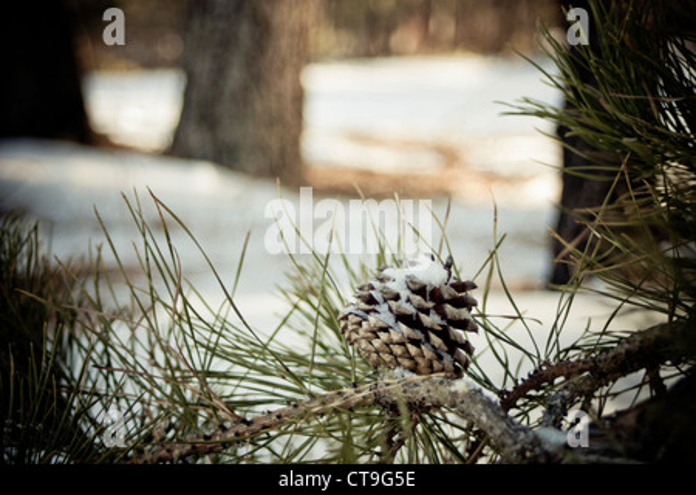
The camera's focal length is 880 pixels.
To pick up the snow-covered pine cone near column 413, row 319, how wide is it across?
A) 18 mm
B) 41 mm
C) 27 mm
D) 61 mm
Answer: D
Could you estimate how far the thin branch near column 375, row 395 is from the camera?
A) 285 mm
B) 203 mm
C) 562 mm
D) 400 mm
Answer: D
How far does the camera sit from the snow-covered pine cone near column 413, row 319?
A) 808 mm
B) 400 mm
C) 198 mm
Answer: B
